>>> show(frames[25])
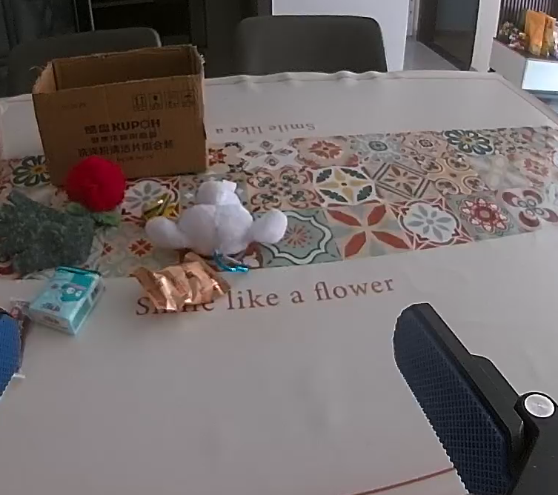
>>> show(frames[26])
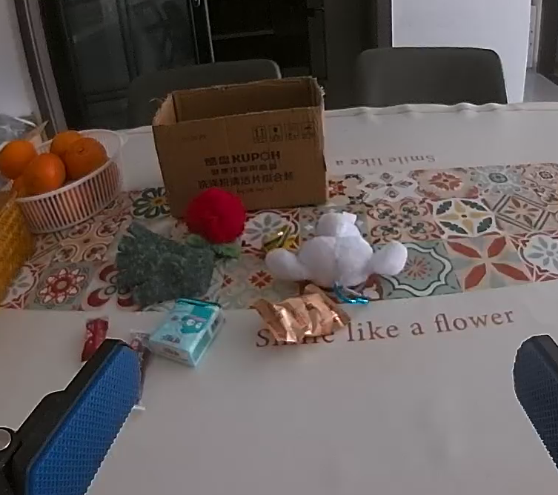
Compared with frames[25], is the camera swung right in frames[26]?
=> No.
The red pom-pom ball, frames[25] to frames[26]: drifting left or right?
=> Right.
